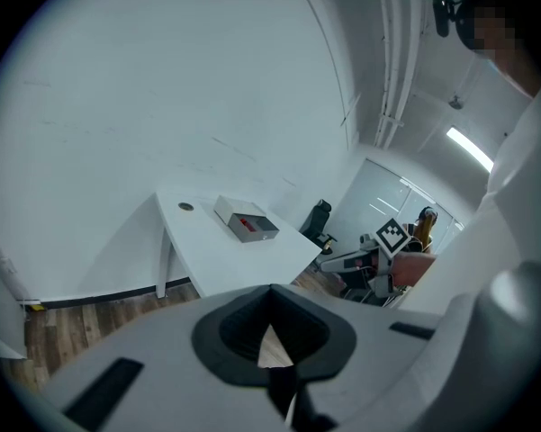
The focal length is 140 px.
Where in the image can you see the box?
(248,222)

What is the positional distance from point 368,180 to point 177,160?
9.271 ft

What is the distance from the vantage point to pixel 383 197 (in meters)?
2.050

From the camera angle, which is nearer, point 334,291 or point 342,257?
point 342,257

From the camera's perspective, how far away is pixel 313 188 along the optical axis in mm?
1760

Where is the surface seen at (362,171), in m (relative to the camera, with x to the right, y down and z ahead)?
(1.736, -0.855, 2.243)

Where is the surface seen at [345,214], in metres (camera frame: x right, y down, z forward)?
(1.415, -0.032, 2.394)

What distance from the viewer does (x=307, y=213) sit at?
216.1cm

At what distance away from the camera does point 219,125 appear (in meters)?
0.517

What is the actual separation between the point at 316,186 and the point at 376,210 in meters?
1.359

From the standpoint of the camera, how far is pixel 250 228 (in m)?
0.574

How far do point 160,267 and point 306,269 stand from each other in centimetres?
199.1

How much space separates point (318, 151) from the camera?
129.6 centimetres

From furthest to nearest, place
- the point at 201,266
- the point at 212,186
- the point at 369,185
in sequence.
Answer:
the point at 369,185 > the point at 212,186 > the point at 201,266

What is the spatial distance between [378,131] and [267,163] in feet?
7.881

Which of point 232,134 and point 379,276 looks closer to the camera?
point 379,276

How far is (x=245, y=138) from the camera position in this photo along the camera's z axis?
25.62 inches

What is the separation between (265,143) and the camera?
2.530ft
